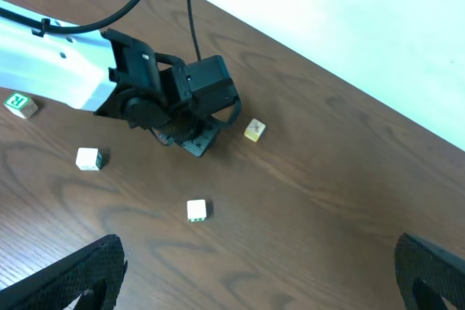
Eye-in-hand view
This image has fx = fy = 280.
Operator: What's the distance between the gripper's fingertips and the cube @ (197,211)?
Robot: About 39.8 centimetres.
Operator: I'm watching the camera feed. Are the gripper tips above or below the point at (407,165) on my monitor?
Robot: Below.
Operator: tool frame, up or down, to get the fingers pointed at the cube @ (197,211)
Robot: Down.
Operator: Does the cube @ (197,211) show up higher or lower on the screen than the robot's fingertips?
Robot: Higher.
